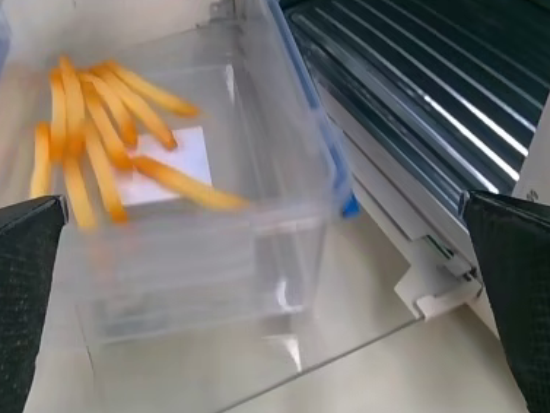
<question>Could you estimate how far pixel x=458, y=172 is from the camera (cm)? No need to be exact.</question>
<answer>27</answer>
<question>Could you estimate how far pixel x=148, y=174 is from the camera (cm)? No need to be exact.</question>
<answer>27</answer>
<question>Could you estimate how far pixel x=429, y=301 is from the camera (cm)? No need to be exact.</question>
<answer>23</answer>
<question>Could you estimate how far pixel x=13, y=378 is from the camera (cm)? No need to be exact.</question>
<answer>8</answer>
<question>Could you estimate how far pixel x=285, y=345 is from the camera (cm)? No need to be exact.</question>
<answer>25</answer>
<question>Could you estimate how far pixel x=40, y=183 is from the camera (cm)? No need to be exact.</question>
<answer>26</answer>
